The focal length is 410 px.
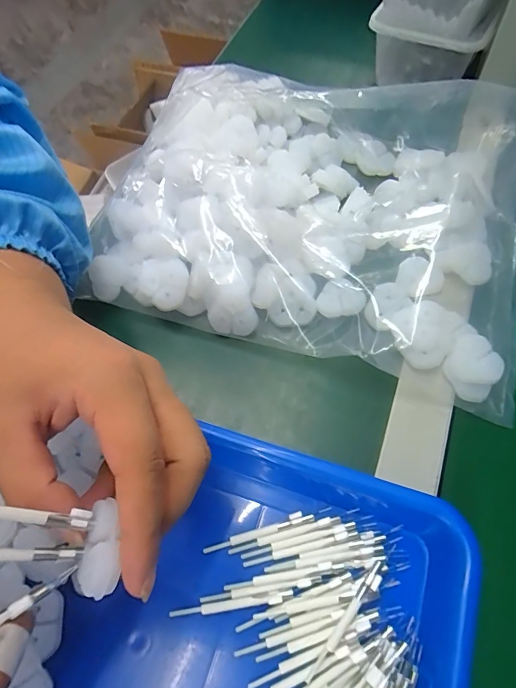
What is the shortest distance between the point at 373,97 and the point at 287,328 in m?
0.22

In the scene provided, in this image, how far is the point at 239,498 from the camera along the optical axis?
0.848 ft

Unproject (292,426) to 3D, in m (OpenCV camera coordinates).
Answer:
(0.026, 0.063, 0.303)

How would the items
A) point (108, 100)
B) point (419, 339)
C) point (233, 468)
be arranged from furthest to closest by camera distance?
1. point (108, 100)
2. point (419, 339)
3. point (233, 468)

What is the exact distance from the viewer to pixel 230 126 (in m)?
0.38

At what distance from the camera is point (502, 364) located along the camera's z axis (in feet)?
0.93

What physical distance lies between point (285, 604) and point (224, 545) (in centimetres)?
4.8

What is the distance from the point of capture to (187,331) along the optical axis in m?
0.32

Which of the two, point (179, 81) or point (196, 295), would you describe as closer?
point (196, 295)

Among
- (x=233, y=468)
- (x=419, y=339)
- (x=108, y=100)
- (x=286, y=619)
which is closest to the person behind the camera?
(x=286, y=619)

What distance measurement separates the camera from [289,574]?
0.23 m

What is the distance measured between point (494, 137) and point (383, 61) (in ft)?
0.53

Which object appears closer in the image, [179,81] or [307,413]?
[307,413]

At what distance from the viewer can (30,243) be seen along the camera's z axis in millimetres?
242

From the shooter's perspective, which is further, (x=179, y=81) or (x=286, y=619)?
(x=179, y=81)

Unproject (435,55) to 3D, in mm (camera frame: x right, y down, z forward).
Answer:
(175, -283, 418)

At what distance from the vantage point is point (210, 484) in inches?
10.41

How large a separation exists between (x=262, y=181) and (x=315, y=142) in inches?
4.05

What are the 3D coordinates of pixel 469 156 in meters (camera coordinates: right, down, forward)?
(0.196, -0.171, 0.386)

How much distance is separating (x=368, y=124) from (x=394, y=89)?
4.4 cm

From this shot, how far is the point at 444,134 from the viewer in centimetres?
36.5

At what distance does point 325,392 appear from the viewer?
29.8 centimetres

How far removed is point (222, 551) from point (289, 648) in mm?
62
